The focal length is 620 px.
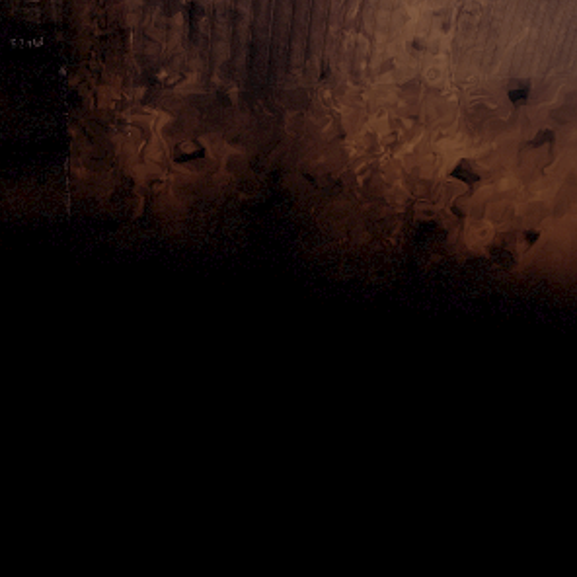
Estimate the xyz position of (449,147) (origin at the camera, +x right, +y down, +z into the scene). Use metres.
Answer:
(0.98, -0.89, 3.69)

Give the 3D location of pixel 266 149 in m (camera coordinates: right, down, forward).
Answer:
(-0.12, -0.77, 3.25)

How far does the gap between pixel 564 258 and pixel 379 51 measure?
2762 mm

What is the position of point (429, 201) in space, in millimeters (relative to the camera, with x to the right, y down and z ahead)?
(673, -437, 2921)

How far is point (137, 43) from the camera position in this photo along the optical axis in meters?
3.60

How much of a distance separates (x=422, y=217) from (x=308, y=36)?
7.05 ft

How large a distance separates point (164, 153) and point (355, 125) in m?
1.35

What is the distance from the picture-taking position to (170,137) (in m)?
3.22

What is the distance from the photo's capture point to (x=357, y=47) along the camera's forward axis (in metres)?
4.55

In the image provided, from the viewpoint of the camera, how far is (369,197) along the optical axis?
2.87m

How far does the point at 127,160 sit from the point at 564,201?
2192 mm

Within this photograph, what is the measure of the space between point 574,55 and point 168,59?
15.0ft

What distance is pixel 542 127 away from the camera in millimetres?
4358

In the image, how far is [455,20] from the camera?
498cm

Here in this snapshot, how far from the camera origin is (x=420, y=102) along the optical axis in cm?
454

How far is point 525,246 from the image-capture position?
8.65 ft

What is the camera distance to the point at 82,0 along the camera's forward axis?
8.20ft
